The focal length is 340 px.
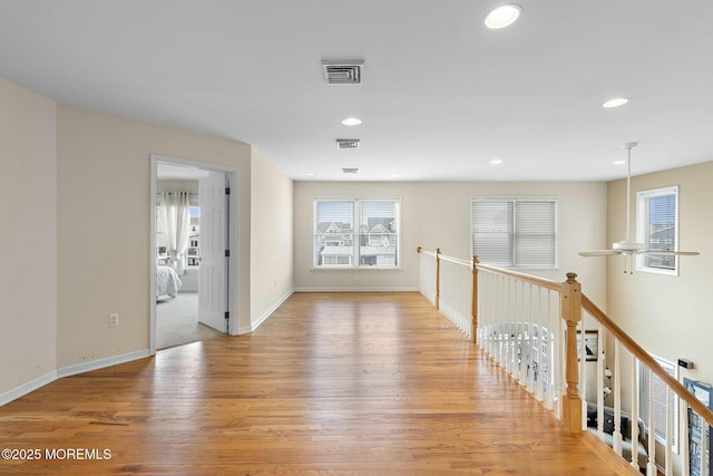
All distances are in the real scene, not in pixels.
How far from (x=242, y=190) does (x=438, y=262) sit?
3354 millimetres

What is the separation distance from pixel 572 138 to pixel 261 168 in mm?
4033

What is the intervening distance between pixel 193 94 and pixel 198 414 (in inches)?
98.0

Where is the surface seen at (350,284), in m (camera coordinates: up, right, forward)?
(-1.03, -0.13, 7.37)

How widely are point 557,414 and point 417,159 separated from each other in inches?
148

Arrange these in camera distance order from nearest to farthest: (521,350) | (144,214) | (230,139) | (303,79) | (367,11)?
(367,11) → (303,79) → (521,350) → (144,214) → (230,139)

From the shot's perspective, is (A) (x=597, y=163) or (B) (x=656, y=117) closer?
(B) (x=656, y=117)

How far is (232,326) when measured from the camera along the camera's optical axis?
14.0 ft

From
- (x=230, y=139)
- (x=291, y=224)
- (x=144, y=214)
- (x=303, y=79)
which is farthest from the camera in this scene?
(x=291, y=224)

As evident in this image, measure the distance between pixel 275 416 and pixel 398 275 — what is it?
5232mm

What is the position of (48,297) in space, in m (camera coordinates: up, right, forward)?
(-0.51, -2.67, 2.90)

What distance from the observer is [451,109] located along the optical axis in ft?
10.1

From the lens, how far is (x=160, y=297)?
22.2 feet

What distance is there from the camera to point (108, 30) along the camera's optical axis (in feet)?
6.28

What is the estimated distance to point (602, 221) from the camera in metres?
7.21

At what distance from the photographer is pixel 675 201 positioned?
5668mm

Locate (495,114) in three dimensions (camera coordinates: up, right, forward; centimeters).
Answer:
(117, 132, 318)

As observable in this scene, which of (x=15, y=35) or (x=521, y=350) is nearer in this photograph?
(x=15, y=35)

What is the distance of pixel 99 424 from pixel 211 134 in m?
2.94

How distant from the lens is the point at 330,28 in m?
1.88

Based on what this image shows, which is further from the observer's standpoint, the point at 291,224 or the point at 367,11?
the point at 291,224

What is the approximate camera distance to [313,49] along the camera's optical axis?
209cm

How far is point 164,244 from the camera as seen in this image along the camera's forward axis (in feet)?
25.5
